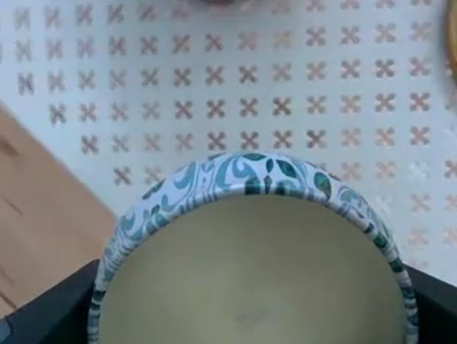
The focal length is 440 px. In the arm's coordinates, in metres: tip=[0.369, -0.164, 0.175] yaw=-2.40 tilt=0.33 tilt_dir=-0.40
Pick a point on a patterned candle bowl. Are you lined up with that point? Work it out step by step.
Patterned candle bowl: pixel (254, 316)
Where the gripper would land: (250, 286)
Offset right in the picture ≈ 0.001 m
Offset up in the picture ≈ -0.001 m
Picture right, in the arm's axes = (cos(yaw), sin(yaw)) = (cos(-2.40), sin(-2.40)) = (-0.737, -0.675)
Picture up, in the arm's axes = (-sin(yaw), cos(yaw)) = (0.675, -0.737)
Move = offset right × picture right + offset up × picture up = 0.001 × (-0.737, -0.675) + (-0.001) × (0.675, -0.737) = (-0.001, 0.000) m
Target = tip + move = (0.369, -0.164) + (-0.001, 0.000) = (0.368, -0.164) m
Length of the move = √((-0.001)² + 0.000²) = 0.001 m
Lined up (within 0.02 m)? 0.001 < 0.02, so yes
